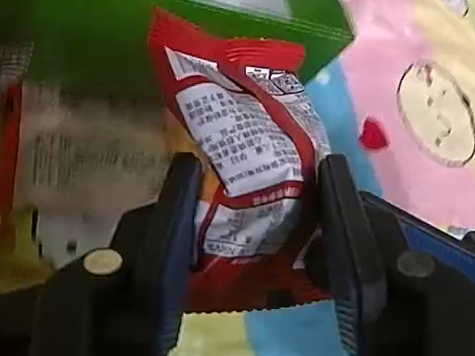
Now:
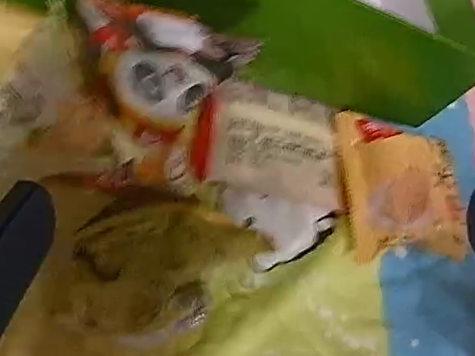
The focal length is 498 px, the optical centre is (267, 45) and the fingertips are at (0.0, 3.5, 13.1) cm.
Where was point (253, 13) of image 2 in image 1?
[34, 16]
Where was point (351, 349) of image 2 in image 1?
out of view
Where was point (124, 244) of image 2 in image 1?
out of view
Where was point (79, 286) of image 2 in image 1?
out of view
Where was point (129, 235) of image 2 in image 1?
out of view
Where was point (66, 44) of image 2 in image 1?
out of view
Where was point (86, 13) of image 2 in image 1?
out of view
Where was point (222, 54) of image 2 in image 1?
out of view
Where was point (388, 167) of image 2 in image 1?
[228, 168]
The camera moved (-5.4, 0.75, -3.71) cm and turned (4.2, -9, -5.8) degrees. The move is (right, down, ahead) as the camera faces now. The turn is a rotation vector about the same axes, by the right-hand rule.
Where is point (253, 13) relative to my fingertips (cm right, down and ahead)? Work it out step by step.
Match in image 1: (34, 16)
Lens distortion: too large to triangulate
Estimated depth ≈ 20.9 cm
Right of the camera = (x - centre x) × depth / focal length = (253 - 267) × 20.9 / 498 = -0.6 cm
Down from the camera = (y - centre y) × depth / focal length = (13 - 45) × 20.9 / 498 = -1.3 cm
From the fingertips = (right, down, depth) - fingertips = (-0.6, -1.3, 20.9) - (0.0, 3.5, 13.1) = (-0.6, -4.8, 7.8) cm
Between the fingers? no
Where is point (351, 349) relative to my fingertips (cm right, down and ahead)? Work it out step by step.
Match in image 1: out of view, so can't triangulate
Estimated depth ≈ 21.1 cm
Right of the camera ≈ 4.2 cm
Down from the camera ≈ 15.1 cm
From the fingertips = (right, down, depth) - fingertips = (4.2, 15.1, 21.1) - (0.0, 3.5, 13.1) = (4.2, 11.6, 8.0) cm
Between the fingers? no
